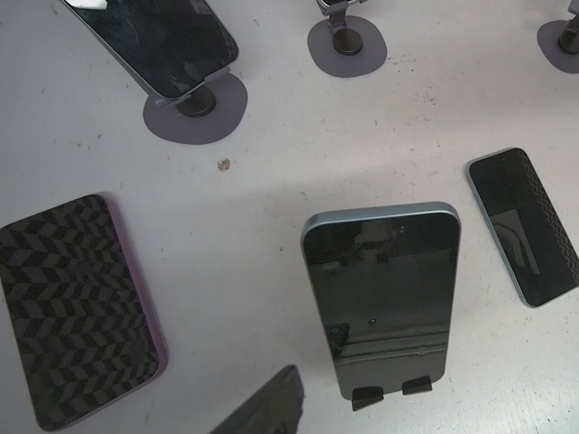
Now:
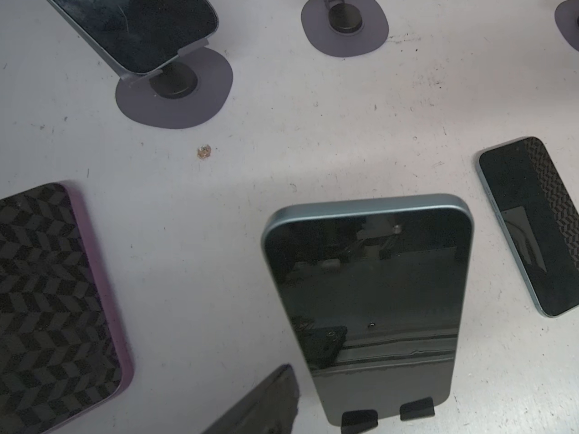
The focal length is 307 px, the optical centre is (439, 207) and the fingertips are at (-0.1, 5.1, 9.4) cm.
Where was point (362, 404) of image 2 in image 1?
[369, 383]
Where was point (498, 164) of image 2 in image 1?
[486, 173]
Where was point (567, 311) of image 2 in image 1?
[548, 302]
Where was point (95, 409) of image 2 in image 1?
[132, 393]
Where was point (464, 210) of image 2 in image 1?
[455, 215]
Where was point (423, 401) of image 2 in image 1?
[422, 379]
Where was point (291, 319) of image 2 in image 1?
[318, 307]
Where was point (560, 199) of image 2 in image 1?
[543, 203]
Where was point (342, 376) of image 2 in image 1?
[348, 367]
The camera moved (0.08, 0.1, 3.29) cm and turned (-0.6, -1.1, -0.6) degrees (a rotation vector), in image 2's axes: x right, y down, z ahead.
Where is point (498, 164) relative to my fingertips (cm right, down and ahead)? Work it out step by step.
In image 1: (486, 173)
Lens distortion: small
Without the rotation = (486, 173) rotated by (0.6, 1.1, 0.6) degrees = (492, 170)
Disparity in x = 492 − 498 = -6 px, too small to triangulate
Depth ≈ 28.0 cm
Right of the camera ≈ 5.4 cm
Down from the camera ≈ -3.7 cm
From the fingertips = (right, down, depth) − fingertips = (5.4, -3.7, 28.0) − (-0.1, 5.1, 9.4) = (5.5, -8.8, 18.6) cm
Between the fingers? no
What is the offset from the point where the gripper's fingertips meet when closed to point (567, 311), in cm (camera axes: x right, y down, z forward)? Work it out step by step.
In image 1: (548, 302)
Lens distortion: small
Without the rotation = (548, 302) rotated by (0.6, 1.1, 0.6) degrees = (553, 300)
Disparity in x = 553 − 567 = -14 px
Pixels from centre = 553 − 439 = 114 px
Depth = (focal length × move right − pixels from centre × move ahead) ÷ disparity = (307 × 0.08 − 114 × 3.29) ÷ (-14) = (24.56 − 375.06) ÷ (-14) = -350.5 ÷ (-14) = 25.0 cm
Right of the camera ≈ 10.3 cm
Down from the camera ≈ 7.8 cm
From the fingertips = (right, down, depth) − fingertips = (10.3, 7.8, 25.0) − (-0.1, 5.1, 9.4) = (10.4, 2.7, 15.6) cm
Between the fingers? no
